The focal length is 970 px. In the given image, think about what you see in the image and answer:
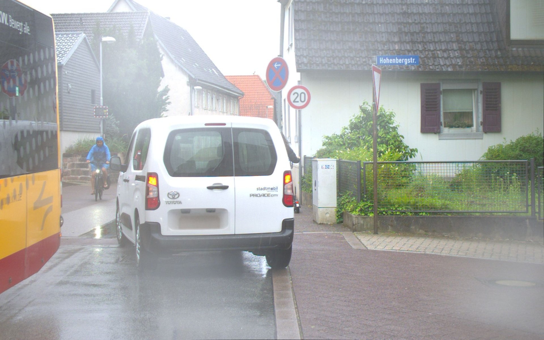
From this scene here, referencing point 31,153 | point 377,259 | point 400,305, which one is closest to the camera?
point 31,153

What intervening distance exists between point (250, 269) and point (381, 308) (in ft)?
6.92

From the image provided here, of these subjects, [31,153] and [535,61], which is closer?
[31,153]

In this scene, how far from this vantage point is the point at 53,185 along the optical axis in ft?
30.2

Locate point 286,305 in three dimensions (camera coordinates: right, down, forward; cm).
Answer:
(16, 129, 910)

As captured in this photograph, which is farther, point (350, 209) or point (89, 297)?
point (350, 209)

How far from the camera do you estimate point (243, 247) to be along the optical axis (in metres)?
10.6

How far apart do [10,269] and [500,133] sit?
18.7 metres

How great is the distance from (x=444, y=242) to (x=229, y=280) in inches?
196

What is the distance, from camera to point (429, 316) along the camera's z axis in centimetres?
880

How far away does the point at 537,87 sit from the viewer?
971 inches

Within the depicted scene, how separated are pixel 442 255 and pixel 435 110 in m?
11.8

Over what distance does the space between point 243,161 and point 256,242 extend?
893 millimetres

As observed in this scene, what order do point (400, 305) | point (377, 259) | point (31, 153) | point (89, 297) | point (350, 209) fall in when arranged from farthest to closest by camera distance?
1. point (350, 209)
2. point (377, 259)
3. point (89, 297)
4. point (400, 305)
5. point (31, 153)

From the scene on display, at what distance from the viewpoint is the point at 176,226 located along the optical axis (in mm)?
10502

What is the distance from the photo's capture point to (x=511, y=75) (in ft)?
79.7

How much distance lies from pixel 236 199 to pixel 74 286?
6.41 ft

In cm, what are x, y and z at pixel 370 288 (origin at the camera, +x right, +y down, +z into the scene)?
(106, 128, 1026)

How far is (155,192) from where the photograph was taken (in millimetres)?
10505

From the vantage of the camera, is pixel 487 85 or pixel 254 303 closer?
pixel 254 303

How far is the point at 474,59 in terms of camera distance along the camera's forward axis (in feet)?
80.8

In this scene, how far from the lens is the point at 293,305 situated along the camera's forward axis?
9.13 meters

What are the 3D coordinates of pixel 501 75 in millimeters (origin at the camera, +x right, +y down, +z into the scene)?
(5749, -2252, 24139)
